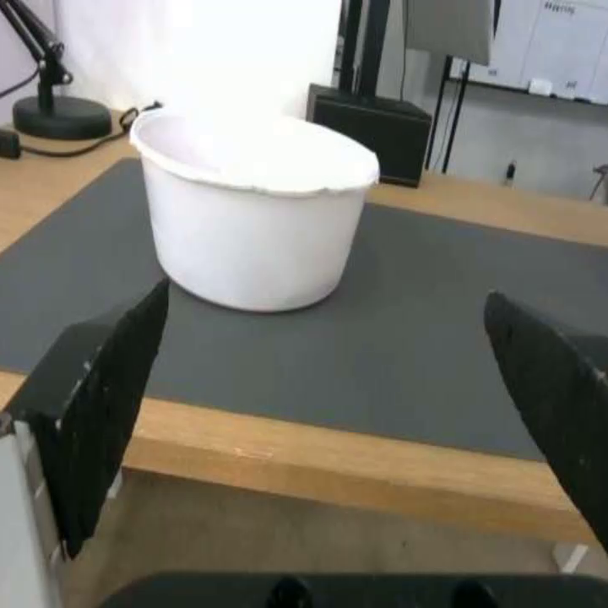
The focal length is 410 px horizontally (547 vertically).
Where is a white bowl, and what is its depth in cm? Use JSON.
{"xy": [257, 220], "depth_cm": 31.9}
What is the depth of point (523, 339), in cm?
10.6
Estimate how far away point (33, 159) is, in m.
0.561
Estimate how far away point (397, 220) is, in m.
0.583
